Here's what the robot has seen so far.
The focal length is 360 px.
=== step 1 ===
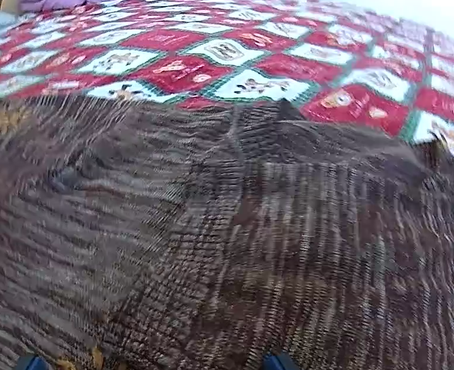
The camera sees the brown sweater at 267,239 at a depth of 15.1 centimeters.
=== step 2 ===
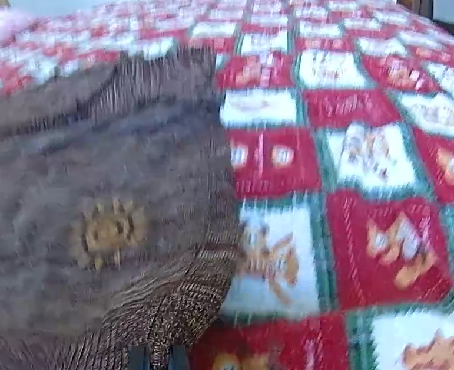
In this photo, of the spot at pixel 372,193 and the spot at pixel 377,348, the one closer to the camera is the spot at pixel 377,348.
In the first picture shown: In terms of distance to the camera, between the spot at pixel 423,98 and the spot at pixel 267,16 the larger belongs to the spot at pixel 267,16.
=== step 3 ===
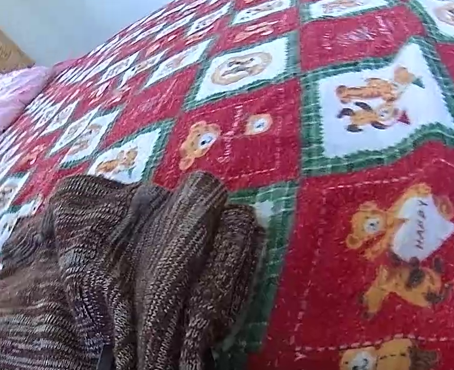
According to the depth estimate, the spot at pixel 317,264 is 12.5 centimeters from the camera.
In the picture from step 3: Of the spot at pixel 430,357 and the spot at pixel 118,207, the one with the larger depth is the spot at pixel 118,207.
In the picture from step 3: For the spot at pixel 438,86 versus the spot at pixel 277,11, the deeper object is the spot at pixel 277,11.
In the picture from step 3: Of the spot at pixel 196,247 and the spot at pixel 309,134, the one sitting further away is the spot at pixel 309,134.
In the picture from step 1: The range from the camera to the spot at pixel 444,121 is 29.6 centimeters.
